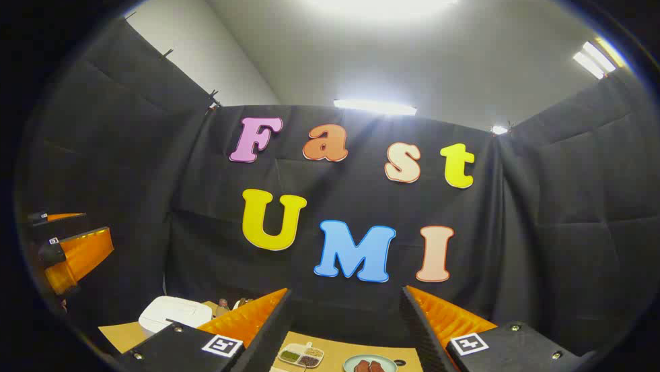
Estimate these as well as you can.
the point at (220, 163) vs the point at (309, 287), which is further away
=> The point at (220, 163).
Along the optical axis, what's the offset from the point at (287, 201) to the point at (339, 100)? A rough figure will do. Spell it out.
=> One hundred eighty-five centimetres.
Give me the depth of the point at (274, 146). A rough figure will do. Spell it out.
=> One hundred ten centimetres.
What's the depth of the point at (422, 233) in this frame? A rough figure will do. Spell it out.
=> Eighty-nine centimetres.
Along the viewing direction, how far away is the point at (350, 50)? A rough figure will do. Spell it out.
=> One hundred eighty-nine centimetres.
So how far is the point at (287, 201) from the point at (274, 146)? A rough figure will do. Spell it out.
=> Thirty-five centimetres.
